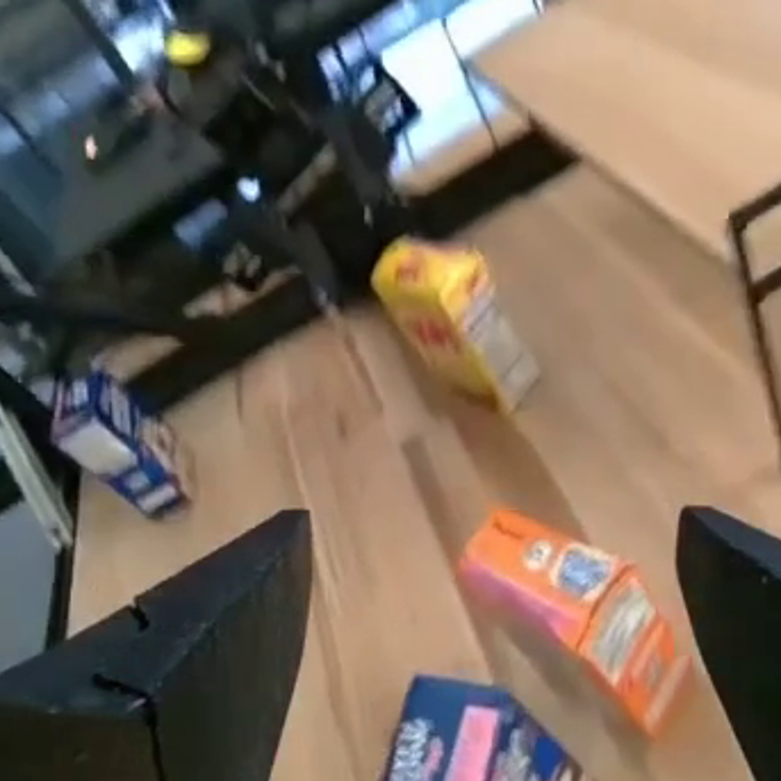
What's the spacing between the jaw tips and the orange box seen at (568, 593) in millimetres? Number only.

195

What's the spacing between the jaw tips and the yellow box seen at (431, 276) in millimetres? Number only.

379

